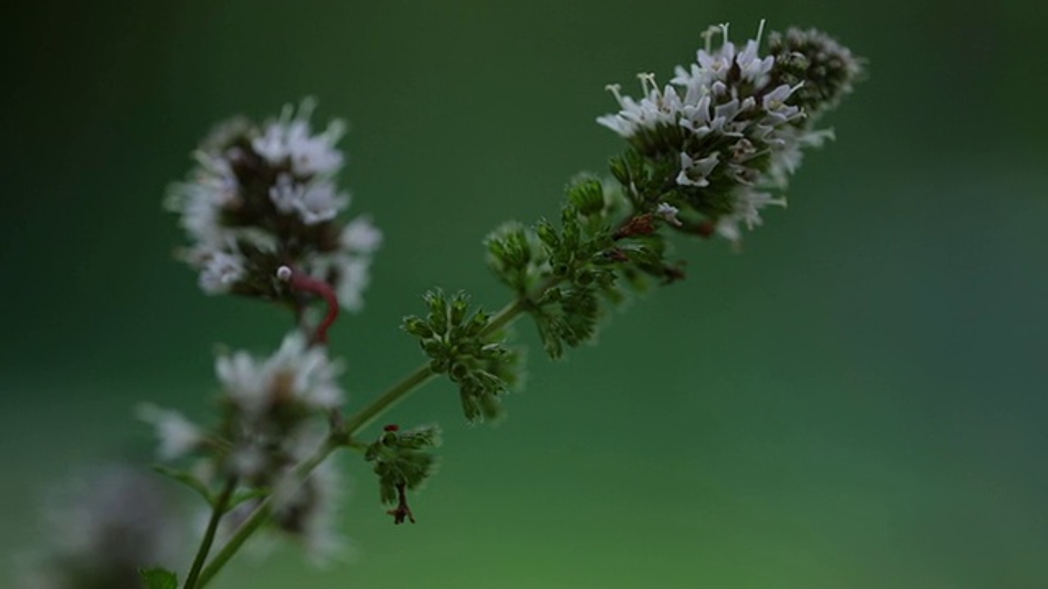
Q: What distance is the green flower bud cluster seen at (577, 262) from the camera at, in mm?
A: around 129 millimetres
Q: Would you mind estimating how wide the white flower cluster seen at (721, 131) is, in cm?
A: around 1.3 centimetres
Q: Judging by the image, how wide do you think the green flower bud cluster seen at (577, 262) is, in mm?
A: around 8 millimetres
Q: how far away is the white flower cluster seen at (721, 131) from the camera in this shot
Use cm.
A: around 12.7 centimetres
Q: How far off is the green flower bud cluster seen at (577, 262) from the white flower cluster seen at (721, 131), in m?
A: around 0.013 metres
